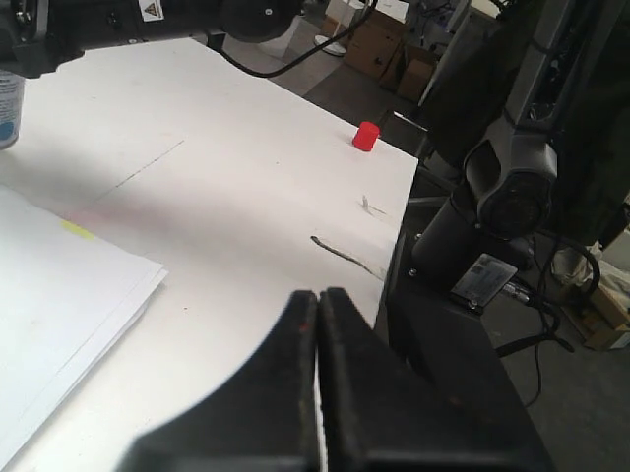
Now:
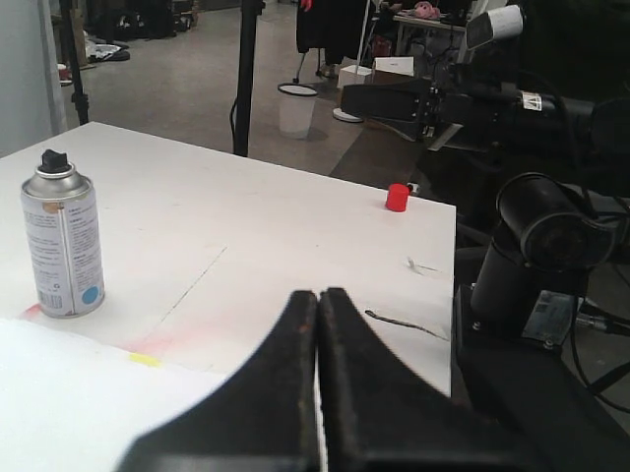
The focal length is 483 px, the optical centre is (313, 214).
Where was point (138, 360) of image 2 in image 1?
[70, 230]
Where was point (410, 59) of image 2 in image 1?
[405, 5]
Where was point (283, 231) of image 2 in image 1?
[246, 140]
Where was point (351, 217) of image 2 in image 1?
[317, 144]
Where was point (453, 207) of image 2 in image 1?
[415, 160]
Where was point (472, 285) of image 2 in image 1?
[418, 236]
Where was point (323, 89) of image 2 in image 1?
[310, 11]
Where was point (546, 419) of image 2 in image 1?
[454, 367]
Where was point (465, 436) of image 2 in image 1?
on the gripper
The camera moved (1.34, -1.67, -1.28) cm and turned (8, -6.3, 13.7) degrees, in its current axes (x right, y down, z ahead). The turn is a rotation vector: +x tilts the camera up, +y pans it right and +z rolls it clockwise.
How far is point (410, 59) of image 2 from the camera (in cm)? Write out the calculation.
In image 1: (405, 5)
Lens distortion: small
With the camera's turn undone = (405, 5) rotated by (-8, 6.3, -13.7) degrees = (411, 56)
Disparity in y = 56 − 59 = -3 px, too small to triangulate
Estimated depth ≈ 369.2 cm
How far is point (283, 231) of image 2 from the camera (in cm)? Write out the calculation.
In image 1: (246, 140)
Lens distortion: small
With the camera's turn undone = (246, 140) rotated by (-8, 6.3, -13.7) degrees = (292, 219)
Disparity in y = 219 − 231 = -12 px
Pixels from centre = 219 − 214 = 5 px
Depth = (focal length × move down − pixels from centre × move ahead) ÷ disparity = (483 × (-1.67) − 5 × (-1.28)) ÷ (-12) = (-806.61 − (-6.4)) ÷ (-12) = -800.21 ÷ (-12) = 66.7 cm
